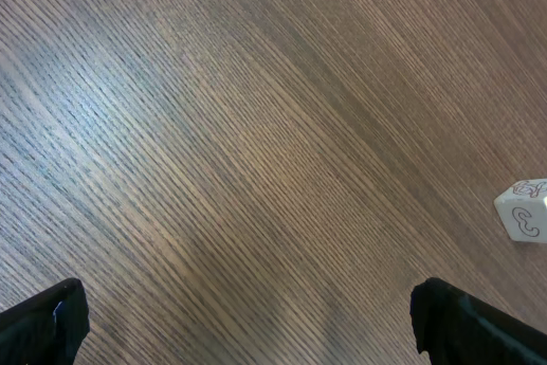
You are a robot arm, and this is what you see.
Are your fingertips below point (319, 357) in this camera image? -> No.
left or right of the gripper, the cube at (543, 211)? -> From what I can see, right.
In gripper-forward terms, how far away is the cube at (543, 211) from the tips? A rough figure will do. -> It's 10 cm.
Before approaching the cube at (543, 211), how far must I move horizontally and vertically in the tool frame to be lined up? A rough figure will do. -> You'd move 17 cm right and 3 cm down.
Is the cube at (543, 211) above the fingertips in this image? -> Yes.
